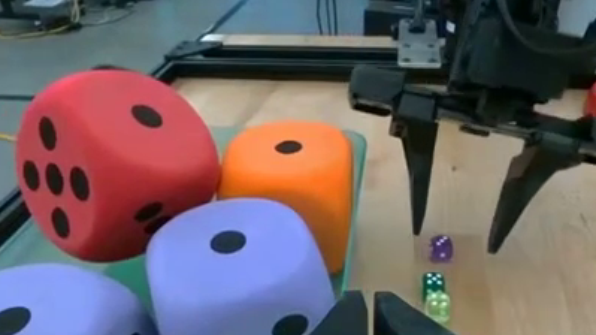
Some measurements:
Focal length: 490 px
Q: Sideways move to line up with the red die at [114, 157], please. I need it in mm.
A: Something like 109 millimetres to the left.
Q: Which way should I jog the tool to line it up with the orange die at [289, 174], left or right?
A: My answer: left.
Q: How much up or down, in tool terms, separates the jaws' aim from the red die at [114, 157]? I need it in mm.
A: You need 6 millimetres up.
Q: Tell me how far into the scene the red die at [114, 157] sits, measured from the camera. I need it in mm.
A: I'd estimate 229 millimetres.
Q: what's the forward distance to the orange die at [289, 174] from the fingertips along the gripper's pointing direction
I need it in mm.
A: About 170 millimetres, forward only.
